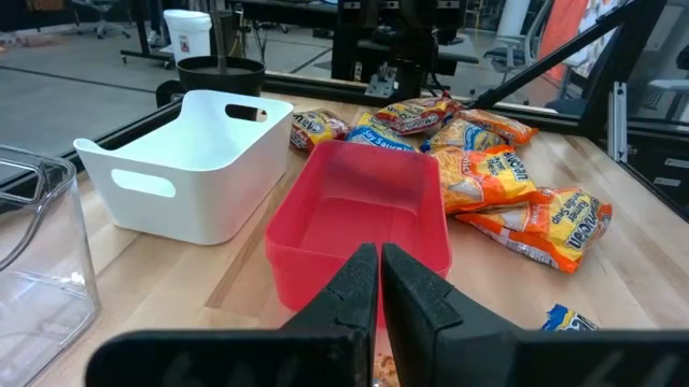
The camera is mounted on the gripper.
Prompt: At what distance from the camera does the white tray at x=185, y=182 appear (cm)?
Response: 27.2

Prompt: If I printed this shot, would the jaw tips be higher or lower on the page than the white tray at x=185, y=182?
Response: lower

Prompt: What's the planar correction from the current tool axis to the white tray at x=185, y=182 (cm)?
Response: 13.8 to the left; 2.7 down

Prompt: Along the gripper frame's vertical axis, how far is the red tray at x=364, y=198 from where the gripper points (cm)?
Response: 8.2 down

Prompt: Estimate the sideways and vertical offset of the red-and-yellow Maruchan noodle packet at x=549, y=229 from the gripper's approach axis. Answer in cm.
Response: 18.1 to the right; 8.6 down

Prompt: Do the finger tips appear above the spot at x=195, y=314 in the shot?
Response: yes

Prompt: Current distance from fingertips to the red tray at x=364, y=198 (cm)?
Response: 29.2

